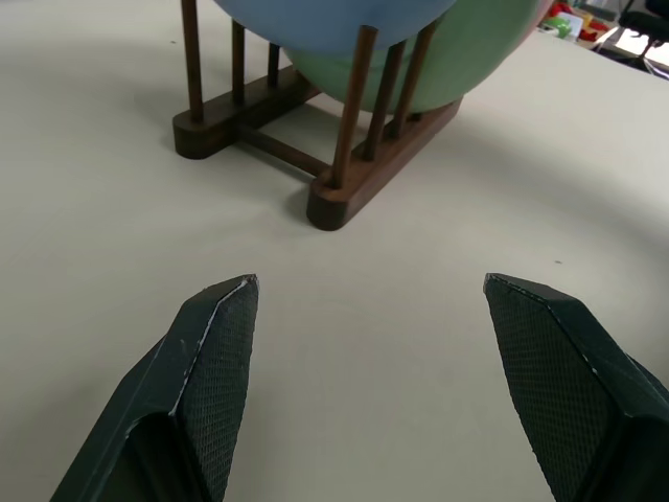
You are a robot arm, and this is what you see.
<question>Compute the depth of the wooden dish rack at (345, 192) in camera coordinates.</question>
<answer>approx. 221 millimeters</answer>
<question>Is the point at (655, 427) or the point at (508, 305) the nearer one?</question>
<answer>the point at (655, 427)</answer>
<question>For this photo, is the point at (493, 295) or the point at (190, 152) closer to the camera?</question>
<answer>the point at (493, 295)</answer>
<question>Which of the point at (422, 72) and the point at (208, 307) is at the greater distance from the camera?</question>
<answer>the point at (422, 72)</answer>
